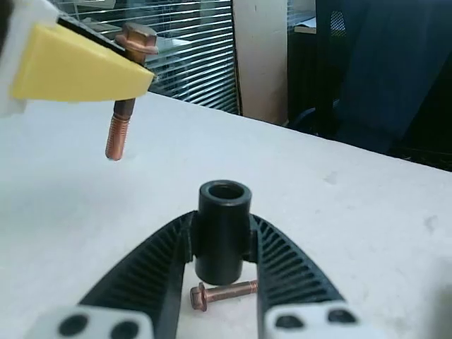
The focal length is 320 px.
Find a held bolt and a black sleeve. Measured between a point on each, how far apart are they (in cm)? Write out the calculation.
Held bolt: pixel (118, 135), depth ≈ 17.4 cm
Black sleeve: pixel (224, 229), depth ≈ 11.9 cm
Offset in the image plane ≈ 7.2 cm
Depth offset = 17.4 - 11.9 = 5.5 cm
Straight-line distance = √(offset in the image plane² + depth offset²) = √(7.2² + 5.5²) = 9.1 cm
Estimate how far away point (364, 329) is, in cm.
7.2
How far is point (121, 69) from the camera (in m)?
0.13
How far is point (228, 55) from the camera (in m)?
1.32
